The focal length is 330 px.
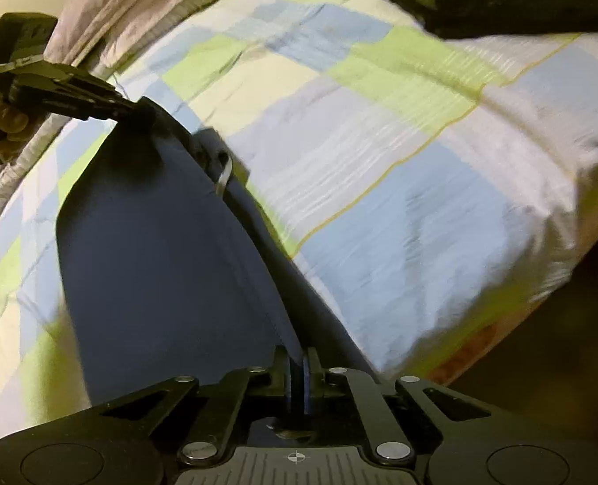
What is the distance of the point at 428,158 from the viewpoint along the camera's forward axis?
0.249 metres

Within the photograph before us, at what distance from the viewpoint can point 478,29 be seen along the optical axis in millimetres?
307

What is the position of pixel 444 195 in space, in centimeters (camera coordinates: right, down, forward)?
(11.0, -3.8, 23.0)

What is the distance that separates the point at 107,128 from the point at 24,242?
0.262 metres

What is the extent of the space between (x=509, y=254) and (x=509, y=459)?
7.31 inches

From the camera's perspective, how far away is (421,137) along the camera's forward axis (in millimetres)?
260

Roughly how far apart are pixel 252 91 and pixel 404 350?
331 millimetres

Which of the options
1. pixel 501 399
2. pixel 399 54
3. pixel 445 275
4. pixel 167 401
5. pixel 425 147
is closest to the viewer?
pixel 167 401

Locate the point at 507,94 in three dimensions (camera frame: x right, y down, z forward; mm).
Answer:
(201, -151, 251)

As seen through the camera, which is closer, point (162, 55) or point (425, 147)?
point (425, 147)

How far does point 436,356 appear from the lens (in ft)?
0.670

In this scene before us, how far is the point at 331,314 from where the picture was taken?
205 millimetres

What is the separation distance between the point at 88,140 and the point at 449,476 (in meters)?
0.662

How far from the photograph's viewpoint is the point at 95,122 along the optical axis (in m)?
0.527

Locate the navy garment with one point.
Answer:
(156, 254)

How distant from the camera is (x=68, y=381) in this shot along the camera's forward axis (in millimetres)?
275

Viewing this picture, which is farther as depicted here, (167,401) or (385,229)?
(385,229)

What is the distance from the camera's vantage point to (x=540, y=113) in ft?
0.755
